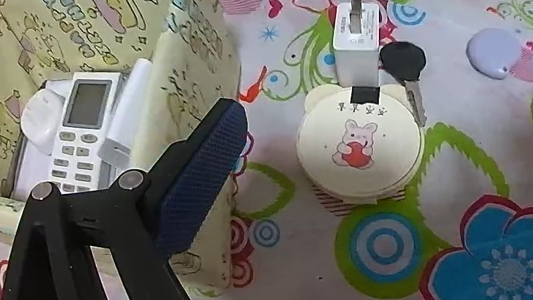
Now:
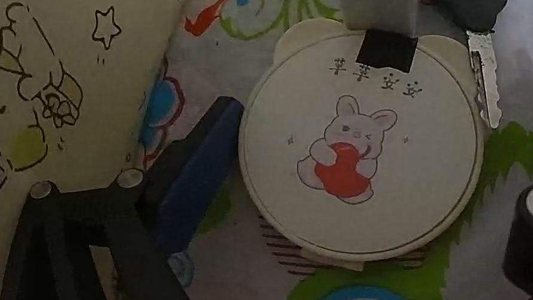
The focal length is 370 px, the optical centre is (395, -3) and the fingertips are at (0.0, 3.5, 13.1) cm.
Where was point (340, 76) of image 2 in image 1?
[343, 111]
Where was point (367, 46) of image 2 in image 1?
[354, 94]
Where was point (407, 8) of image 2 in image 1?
[374, 72]
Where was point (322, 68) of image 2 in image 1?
[333, 108]
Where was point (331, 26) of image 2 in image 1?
[332, 87]
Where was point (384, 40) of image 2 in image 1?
[362, 90]
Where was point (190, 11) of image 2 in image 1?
[241, 88]
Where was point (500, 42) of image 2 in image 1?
[423, 84]
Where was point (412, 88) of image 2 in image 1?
[381, 111]
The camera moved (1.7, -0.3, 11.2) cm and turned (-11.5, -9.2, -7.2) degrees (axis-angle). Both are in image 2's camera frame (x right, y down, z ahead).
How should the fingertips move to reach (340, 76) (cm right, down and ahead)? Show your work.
Match in image 1: (343, 111)
Lens distortion: small
Corrected for the turn = (343, 111) rotated by (11.5, 9.2, 7.2) degrees = (395, 29)
Disparity in x = 395 - 340 = 55 px
Pixels from centre = 395 - 395 = 0 px
Depth = (focal length * move right - pixels from centre * move ahead) / disparity = (370 * 1.7 - 0 * 11.2) / 55 = (629 - 0) / 55 = 629 / 55 = 11.4 cm
Right of the camera = (x - centre x) * depth / focal length = (340 - 395) * 11.4 / 370 = -1.7 cm
Down from the camera = (y - centre y) * depth / focal length = (76 - (-3)) * 11.4 / 370 = 2.4 cm
From the fingertips = (right, down, depth) - fingertips = (-1.7, 2.4, 11.4) - (0.0, 3.5, 13.1) = (-1.7, -1.1, -1.7) cm
Between the fingers? maybe
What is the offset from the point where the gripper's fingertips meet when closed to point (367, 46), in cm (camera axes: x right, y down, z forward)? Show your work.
Match in image 1: (354, 94)
Lens distortion: small
Corrected for the turn = (354, 94) rotated by (11.5, 9.2, 7.2) degrees = (407, 15)
Disparity in x = 407 - 367 = 40 px
Pixels from centre = 407 - 395 = 12 px
Depth = (focal length * move right - pixels from centre * move ahead) / disparity = (370 * 1.7 - 12 * 11.2) / 40 = (629 - 134.4) / 40 = 494.6 / 40 = 12.4 cm
Right of the camera = (x - centre x) * depth / focal length = (367 - 395) * 12.4 / 370 = -0.9 cm
Down from the camera = (y - centre y) * depth / focal length = (46 - (-3)) * 12.4 / 370 = 1.6 cm
From the fingertips = (right, down, depth) - fingertips = (-0.9, 1.6, 12.4) - (0.0, 3.5, 13.1) = (-0.9, -1.9, -0.7) cm
Between the fingers? no
